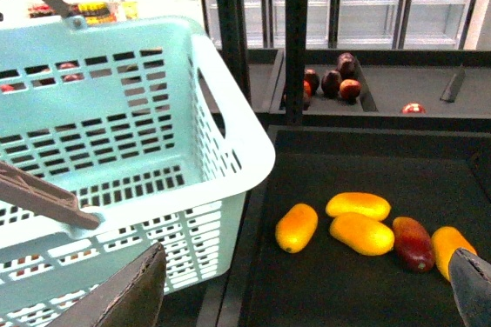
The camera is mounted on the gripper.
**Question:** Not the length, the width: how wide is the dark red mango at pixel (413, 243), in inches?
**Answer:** ~2.4 inches.

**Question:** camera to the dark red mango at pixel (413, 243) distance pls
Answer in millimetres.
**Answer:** ~590 millimetres.

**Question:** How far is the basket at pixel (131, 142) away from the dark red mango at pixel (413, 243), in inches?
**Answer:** ~18.7 inches.

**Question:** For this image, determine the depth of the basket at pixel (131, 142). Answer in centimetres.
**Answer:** ~46.1 centimetres.

